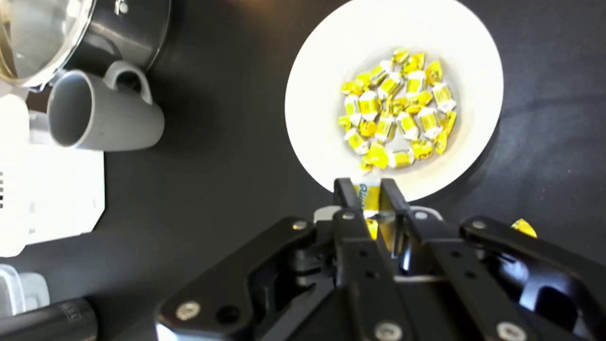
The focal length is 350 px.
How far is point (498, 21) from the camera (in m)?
0.30
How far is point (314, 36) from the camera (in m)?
0.29
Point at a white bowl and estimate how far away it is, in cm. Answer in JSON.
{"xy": [432, 26], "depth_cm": 26.5}
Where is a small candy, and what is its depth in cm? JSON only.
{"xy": [442, 94], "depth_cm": 29.0}
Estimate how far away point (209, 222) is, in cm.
43.0
